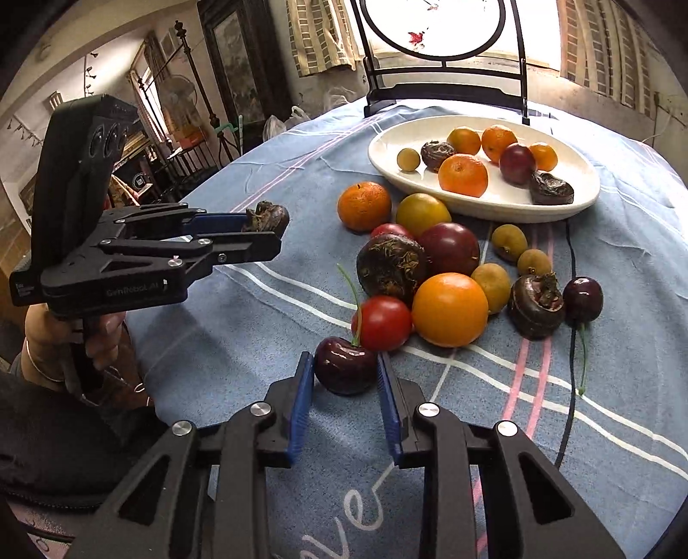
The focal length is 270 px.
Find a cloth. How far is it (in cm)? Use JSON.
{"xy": [211, 354], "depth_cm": 14.6}
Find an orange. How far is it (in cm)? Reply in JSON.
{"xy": [450, 305], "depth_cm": 11.5}
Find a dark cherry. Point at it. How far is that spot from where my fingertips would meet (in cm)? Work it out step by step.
Where the fingertips would meet: at (347, 365), depth ~ 12.9 cm
Dark cherry: at (345, 367), depth ~ 11.3 cm
Ahead = object depth - fingertip depth = 11.3 - 12.9 = -1.6 cm
Right of the fingertips ~ -0.1 cm
Down from the fingertips ~ -0.4 cm
Straight-line distance = sqrt(ahead**2 + right**2 + down**2) = sqrt((-1.6)**2 + (-0.1)**2 + (-0.4)**2) = 1.7 cm
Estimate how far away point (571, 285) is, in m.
0.11
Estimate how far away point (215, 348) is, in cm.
15.0
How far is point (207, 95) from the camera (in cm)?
146.4
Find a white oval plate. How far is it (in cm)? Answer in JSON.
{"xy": [500, 193], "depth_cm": 20.2}
